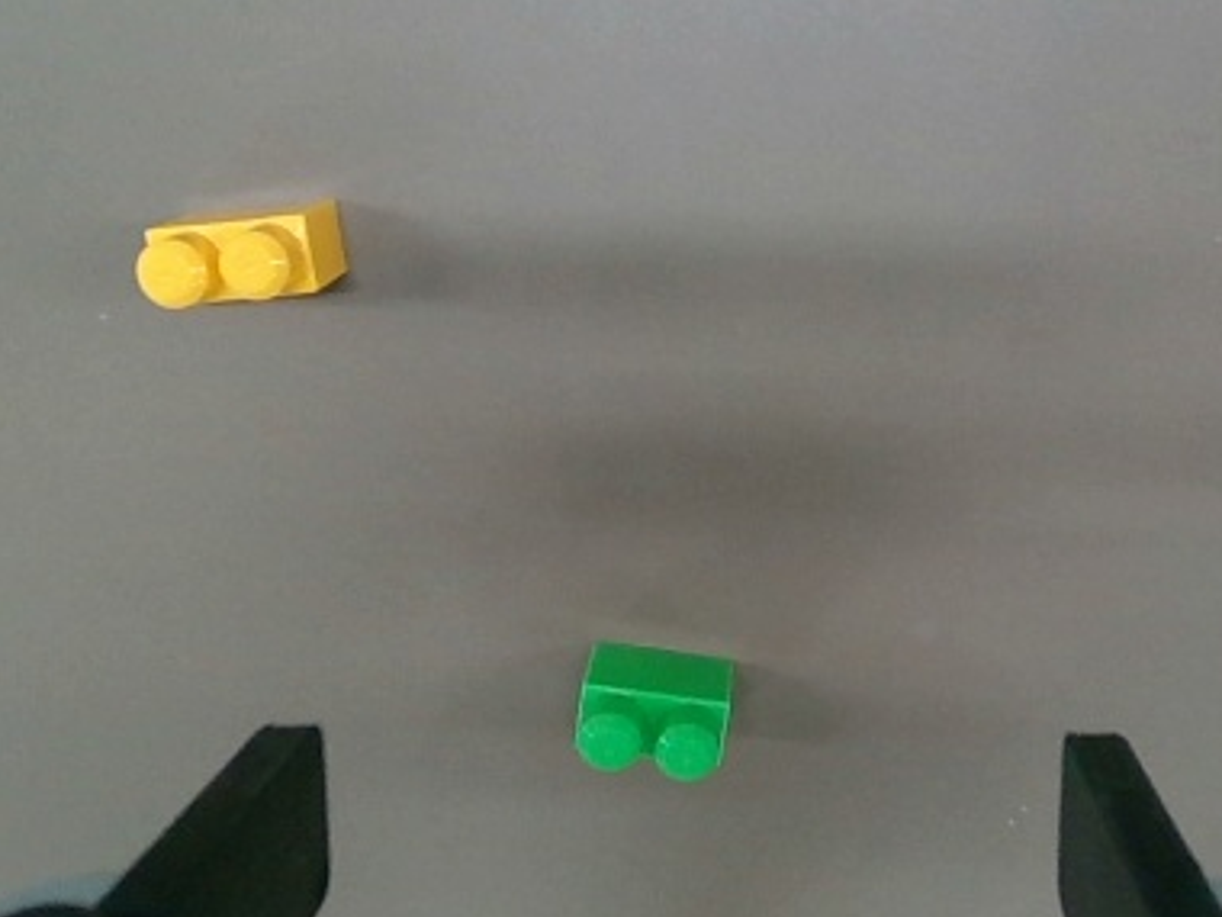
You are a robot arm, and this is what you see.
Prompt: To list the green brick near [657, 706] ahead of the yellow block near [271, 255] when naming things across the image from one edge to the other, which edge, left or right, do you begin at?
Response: right

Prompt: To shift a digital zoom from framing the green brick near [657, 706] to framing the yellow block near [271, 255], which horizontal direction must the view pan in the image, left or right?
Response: left

